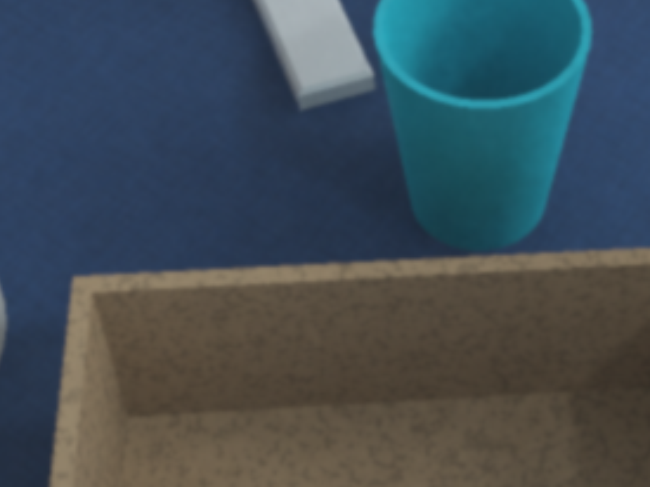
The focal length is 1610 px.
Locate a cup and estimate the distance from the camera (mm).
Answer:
[481,55], 572 mm

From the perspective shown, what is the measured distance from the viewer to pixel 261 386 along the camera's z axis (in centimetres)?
53.1

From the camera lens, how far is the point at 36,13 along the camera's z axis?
2.175 feet

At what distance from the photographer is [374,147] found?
24.05 inches

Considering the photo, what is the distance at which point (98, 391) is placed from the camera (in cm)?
49.2

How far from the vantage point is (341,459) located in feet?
1.74

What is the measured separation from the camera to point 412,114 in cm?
52.1
